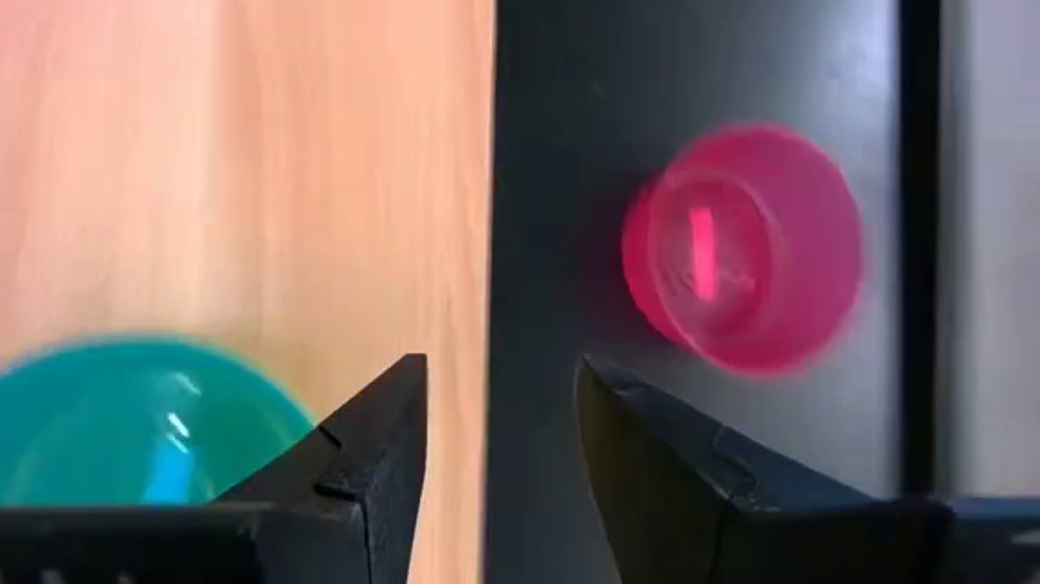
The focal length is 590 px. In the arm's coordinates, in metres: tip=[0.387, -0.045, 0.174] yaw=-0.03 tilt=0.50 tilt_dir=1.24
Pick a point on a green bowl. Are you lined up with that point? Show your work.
Green bowl: at (128, 420)
Spot straight below the gripper: (420, 368)
Gap right in the picture ≈ -0.105 m
Gap up in the picture ≈ -0.017 m
Picture right, in the arm's axes = (cos(yaw), sin(yaw)) = (cos(-0.03), sin(-0.03)) = (1.000, -0.030)
Picture up, in the arm's axes = (-sin(yaw), cos(yaw)) = (0.030, 1.000)
Move = gap right × picture right + gap up × picture up = -0.105 × (1.000, -0.030) + (-0.017) × (0.030, 1.000) = (-0.106, -0.014) m
Target = tip + move = (0.387, -0.045) + (-0.106, -0.014) = (0.281, -0.059) m
Length of the move = √((-0.106)² + (-0.014)²) = 0.107 m
Lined up (within 0.02 m)? 0.107 ≥ 0.02, so no
